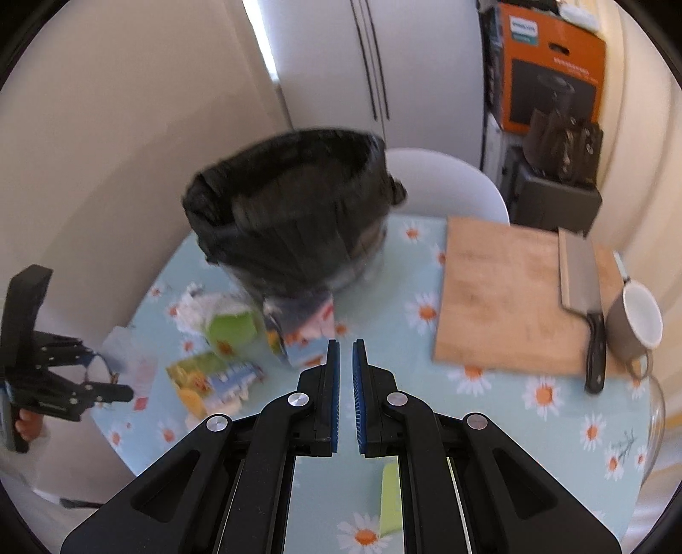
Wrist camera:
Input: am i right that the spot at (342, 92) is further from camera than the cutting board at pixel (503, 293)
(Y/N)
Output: Y
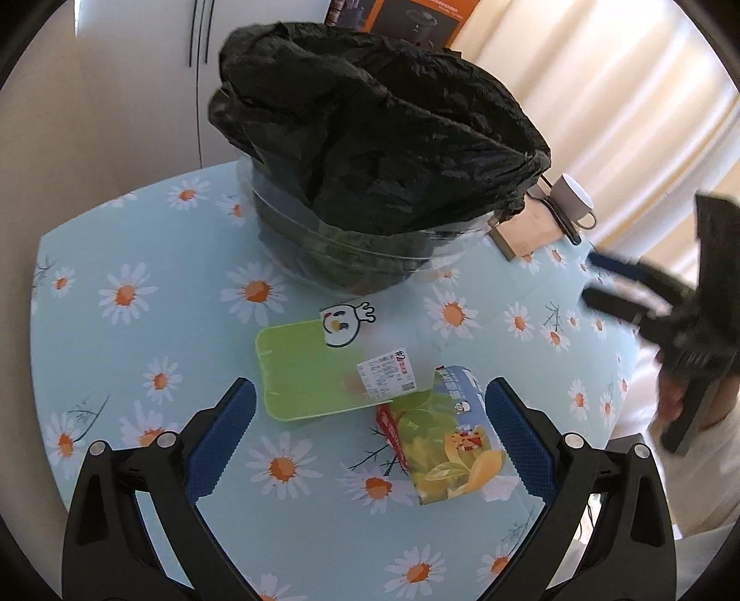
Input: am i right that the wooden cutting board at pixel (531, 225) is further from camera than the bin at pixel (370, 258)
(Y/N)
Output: Y
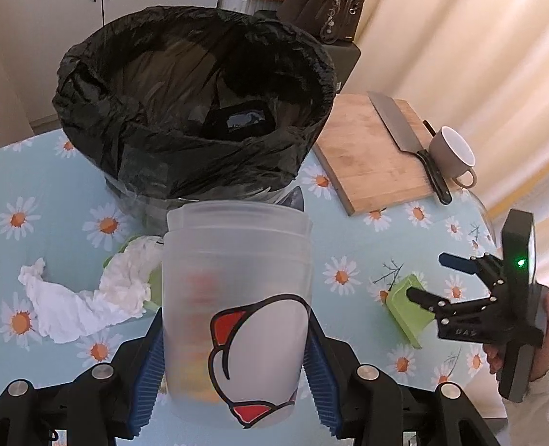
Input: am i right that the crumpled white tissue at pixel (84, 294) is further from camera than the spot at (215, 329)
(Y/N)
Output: Y
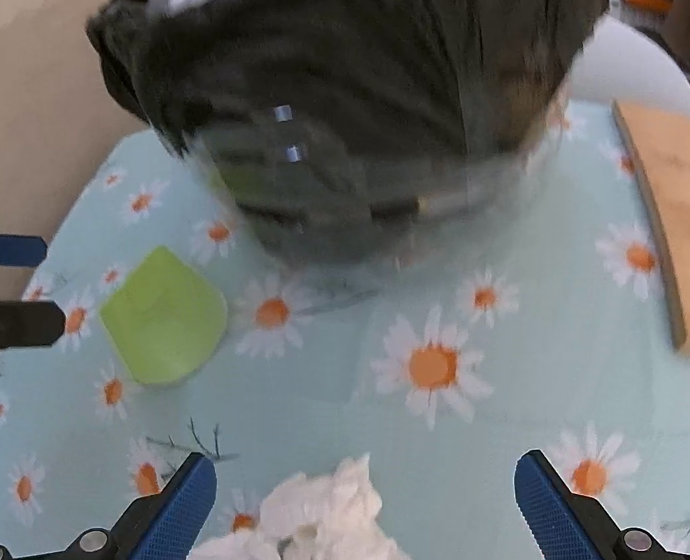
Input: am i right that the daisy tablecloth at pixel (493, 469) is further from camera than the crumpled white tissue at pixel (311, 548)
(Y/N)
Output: Y
